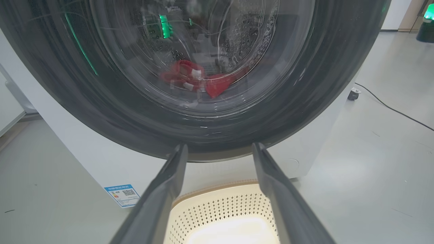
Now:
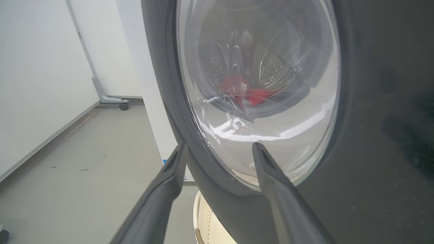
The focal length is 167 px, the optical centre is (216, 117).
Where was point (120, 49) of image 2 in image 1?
hidden
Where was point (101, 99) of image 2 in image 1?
[26, 110]
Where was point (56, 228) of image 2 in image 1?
out of view
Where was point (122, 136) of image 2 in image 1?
[57, 155]
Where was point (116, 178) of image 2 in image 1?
[51, 217]
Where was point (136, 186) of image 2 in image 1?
[78, 223]
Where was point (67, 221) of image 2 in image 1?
out of view
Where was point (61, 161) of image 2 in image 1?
out of view
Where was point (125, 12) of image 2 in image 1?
out of view
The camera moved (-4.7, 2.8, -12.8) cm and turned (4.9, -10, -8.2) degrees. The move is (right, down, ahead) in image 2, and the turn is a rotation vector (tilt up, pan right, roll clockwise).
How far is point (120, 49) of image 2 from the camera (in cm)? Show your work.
Same point in image 1: hidden, so can't triangulate
Depth by eye ≈ 93.4 cm
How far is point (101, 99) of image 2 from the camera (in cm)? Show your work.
Same point in image 1: (26, 110)
Lens distortion: too large to triangulate
Depth by eye ≈ 111.9 cm
